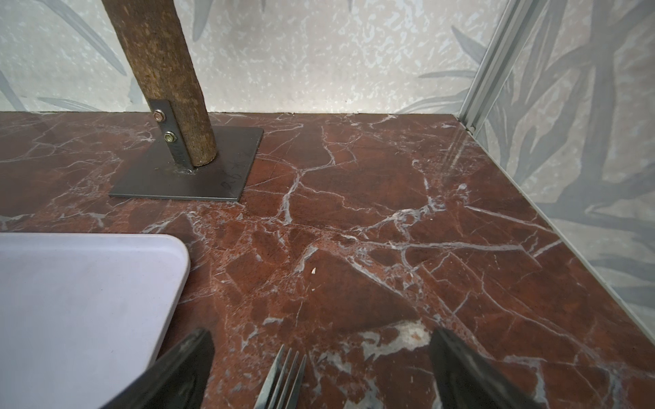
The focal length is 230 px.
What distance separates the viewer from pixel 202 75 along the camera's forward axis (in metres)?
0.394

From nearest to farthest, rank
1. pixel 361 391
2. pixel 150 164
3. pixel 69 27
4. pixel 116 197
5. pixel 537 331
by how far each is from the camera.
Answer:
pixel 361 391
pixel 537 331
pixel 116 197
pixel 150 164
pixel 69 27

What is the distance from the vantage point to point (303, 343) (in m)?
0.162

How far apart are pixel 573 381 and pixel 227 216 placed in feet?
0.969

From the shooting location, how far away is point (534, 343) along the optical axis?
166 millimetres

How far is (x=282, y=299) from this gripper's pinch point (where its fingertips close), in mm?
94

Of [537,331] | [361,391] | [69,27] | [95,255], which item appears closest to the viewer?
[361,391]

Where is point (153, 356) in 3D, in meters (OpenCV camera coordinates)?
(-0.109, 0.091, 0.149)

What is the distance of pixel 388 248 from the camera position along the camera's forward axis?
217mm

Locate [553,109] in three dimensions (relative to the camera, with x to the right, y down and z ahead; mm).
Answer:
(311, -121, 308)

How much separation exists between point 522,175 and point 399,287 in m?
0.311

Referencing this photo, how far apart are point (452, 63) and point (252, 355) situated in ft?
1.609

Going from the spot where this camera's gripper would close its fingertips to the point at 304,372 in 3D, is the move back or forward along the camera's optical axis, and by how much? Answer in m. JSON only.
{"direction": "forward", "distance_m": 0.055}

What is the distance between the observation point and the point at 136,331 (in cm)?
16.1

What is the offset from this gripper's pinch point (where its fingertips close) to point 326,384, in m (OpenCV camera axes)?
(0.002, 0.056, 0.051)

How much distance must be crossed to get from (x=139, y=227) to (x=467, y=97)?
0.541 m

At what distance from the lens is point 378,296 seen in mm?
186

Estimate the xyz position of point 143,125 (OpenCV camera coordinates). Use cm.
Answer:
(-27.7, -11.7, 35.7)

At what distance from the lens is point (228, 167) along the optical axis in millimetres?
288

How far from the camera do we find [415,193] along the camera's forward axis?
0.888 feet

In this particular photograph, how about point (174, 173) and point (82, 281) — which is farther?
point (174, 173)

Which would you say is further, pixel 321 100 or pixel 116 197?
pixel 321 100

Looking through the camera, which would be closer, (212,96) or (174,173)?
(174,173)

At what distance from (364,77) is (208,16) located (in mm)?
259

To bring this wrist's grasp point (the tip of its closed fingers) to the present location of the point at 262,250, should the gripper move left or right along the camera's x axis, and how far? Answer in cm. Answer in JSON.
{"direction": "left", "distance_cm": 5.5}

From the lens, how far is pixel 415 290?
0.624 feet

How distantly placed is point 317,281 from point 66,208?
0.275 metres
